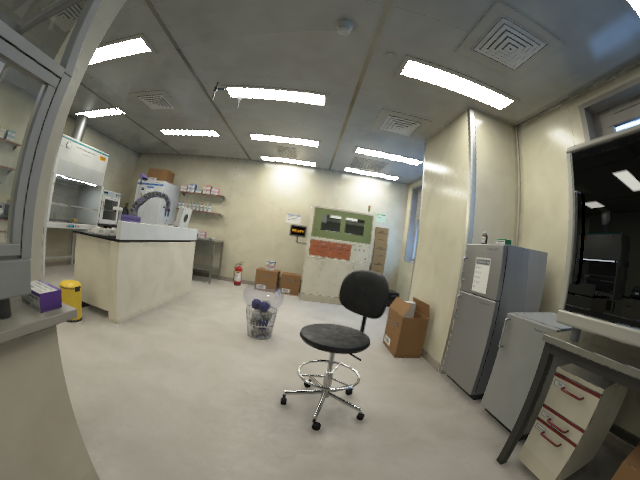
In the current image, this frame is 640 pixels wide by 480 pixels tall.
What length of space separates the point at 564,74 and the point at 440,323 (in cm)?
260.7

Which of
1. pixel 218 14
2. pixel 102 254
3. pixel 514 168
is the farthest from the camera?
pixel 514 168

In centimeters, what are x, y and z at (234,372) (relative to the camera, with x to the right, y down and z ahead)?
(-67.0, 103.9, 183.5)

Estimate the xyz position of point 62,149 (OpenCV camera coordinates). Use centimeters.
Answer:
(-380.1, -133.6, 244.1)

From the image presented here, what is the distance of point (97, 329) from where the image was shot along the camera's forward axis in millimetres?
1780

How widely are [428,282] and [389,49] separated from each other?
241.8cm

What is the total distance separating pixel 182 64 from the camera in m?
2.043

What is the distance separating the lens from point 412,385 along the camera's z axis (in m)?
1.947

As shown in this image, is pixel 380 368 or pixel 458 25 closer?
pixel 458 25

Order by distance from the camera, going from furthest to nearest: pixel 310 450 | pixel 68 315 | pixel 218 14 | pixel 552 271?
pixel 552 271
pixel 218 14
pixel 310 450
pixel 68 315

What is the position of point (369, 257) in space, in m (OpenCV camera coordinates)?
(0.921, 0.326, 4.886)

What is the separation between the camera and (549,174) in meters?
1.780

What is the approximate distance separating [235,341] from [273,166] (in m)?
4.063

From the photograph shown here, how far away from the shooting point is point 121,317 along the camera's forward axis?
211.7 centimetres

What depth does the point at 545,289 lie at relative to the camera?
1.734 m

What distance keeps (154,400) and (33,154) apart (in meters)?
1.532

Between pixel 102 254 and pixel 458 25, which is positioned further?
pixel 102 254

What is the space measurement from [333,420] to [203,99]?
3.618 m

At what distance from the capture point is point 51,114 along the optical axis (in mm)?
311

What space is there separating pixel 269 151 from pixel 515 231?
4.281m

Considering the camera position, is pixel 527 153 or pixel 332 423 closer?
pixel 332 423

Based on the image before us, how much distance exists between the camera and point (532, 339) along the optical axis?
3.898 feet

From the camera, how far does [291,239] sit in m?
5.575
